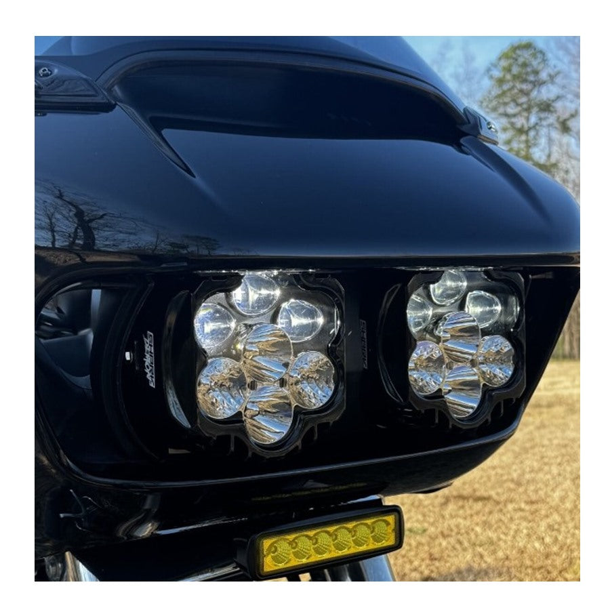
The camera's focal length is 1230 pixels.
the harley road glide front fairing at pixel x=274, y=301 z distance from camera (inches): 33.5
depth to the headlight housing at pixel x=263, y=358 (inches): 33.4
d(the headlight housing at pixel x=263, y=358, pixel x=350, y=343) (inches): 3.1
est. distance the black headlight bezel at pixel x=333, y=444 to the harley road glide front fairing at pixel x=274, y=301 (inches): 4.9
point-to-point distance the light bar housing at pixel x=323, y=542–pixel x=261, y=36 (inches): 15.6
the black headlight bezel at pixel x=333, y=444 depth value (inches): 35.6
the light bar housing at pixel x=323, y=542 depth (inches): 36.0
